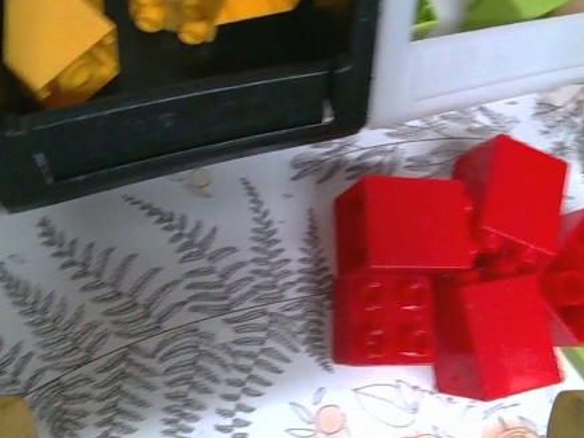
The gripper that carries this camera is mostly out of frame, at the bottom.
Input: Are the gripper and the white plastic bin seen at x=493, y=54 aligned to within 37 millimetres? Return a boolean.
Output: False
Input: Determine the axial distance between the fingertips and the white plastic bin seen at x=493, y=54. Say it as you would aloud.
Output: One hundred twenty-seven millimetres
